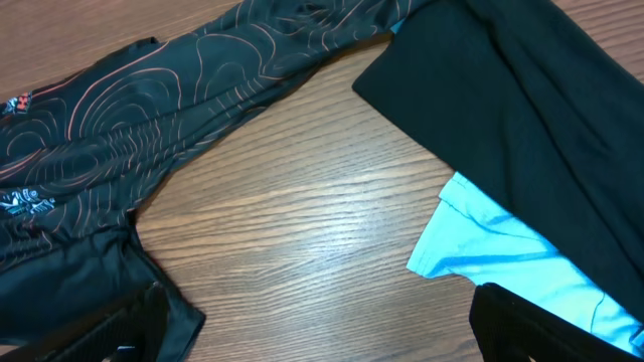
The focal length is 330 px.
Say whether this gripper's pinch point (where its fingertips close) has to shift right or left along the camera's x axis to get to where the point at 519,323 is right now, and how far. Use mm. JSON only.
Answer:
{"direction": "right", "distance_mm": 46}

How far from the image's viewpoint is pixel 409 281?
29.1cm

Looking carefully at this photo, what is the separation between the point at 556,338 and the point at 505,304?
16 mm

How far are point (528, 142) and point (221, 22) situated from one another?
346 mm

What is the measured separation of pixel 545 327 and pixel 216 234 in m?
0.304

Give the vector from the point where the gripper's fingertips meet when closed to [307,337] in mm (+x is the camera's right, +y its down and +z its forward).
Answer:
(-10, 108, 199)

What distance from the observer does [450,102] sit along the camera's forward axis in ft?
1.033

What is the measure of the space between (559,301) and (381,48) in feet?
0.940

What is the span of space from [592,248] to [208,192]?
34.7cm

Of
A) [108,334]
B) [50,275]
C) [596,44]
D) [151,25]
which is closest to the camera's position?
[108,334]

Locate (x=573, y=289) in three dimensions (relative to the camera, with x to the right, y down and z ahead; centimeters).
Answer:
(20.9, 9.0, 26.6)

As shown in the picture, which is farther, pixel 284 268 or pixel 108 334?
pixel 284 268

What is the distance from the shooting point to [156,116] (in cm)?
37.0

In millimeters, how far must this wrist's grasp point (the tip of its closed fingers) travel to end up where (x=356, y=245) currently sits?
216

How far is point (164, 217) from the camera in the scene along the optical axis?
34.4 cm

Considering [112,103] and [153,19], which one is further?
[153,19]

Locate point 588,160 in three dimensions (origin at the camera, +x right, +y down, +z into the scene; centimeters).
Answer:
(22.2, -1.6, 26.7)

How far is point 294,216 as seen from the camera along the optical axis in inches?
12.67

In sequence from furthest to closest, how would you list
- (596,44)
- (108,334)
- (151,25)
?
1. (151,25)
2. (596,44)
3. (108,334)

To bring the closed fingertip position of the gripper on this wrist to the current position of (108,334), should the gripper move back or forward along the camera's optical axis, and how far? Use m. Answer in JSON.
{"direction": "back", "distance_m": 0.026}

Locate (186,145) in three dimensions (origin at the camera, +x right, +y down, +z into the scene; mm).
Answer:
(-145, -38, 357)

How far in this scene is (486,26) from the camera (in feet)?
1.041

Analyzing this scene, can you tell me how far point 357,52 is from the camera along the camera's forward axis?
1.155 ft

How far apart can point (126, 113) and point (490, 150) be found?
0.392m

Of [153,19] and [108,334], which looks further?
[153,19]

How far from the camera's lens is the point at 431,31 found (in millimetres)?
333

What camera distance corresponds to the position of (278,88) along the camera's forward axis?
0.352m
